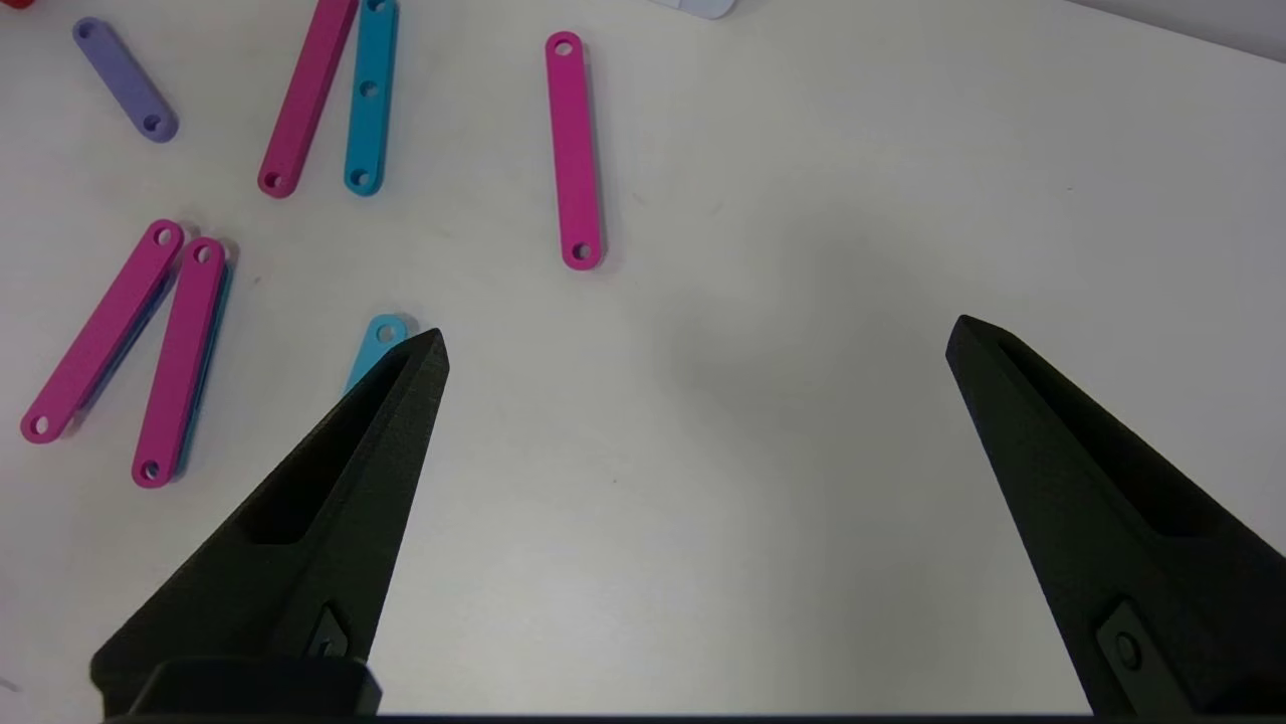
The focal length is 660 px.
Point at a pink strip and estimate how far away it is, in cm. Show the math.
Location: (109, 325)
Edges: (33, 443), (177, 224)
Size in the image = sqrt((177 - 33)**2 + (443 - 224)**2) = 262 px
Physical size ~ 13.0 cm
Distance = focal length * physical size / size in the image = 660 * 13.0 / 262 = 32.7 cm
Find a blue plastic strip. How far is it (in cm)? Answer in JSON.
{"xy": [377, 31], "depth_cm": 35.6}
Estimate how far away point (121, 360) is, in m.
0.34
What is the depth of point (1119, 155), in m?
0.34
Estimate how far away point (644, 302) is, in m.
0.34
